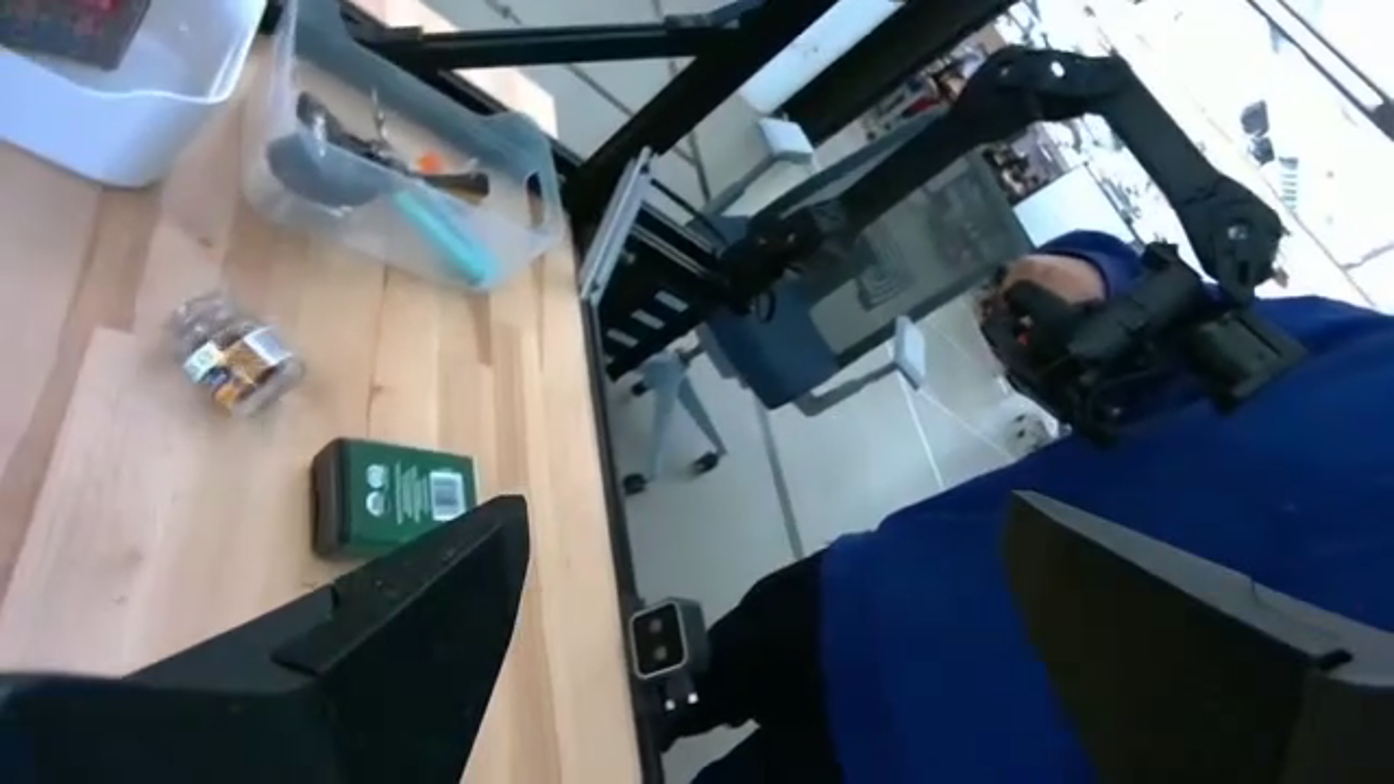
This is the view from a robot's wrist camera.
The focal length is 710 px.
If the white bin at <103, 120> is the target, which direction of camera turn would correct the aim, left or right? left
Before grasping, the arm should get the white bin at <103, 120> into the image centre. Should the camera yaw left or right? left
